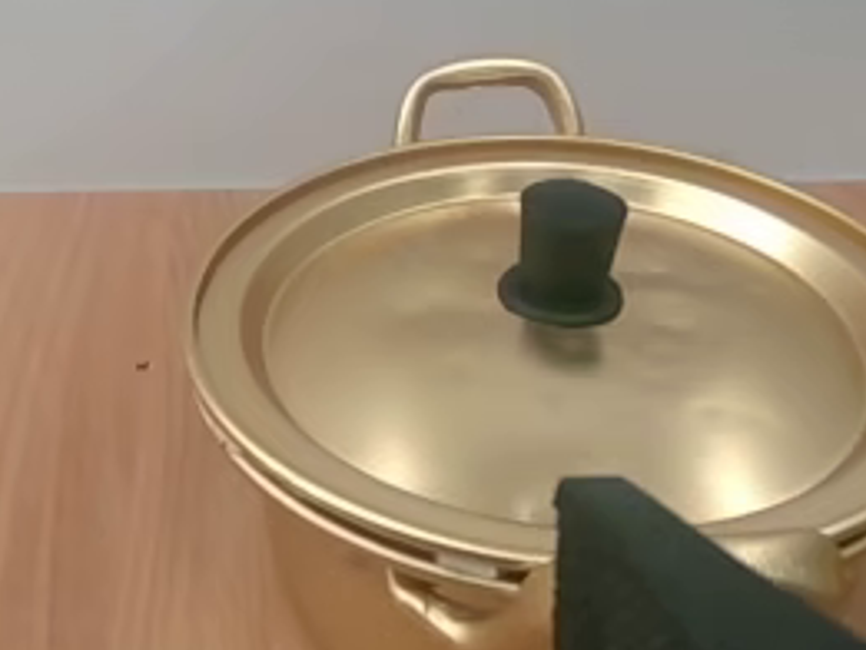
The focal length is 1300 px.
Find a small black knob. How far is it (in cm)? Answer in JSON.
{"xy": [562, 286], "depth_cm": 27.6}
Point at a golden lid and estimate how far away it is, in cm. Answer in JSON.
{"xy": [774, 373], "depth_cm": 27.0}
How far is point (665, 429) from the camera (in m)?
0.252
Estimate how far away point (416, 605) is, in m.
0.238
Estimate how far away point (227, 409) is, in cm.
26.0
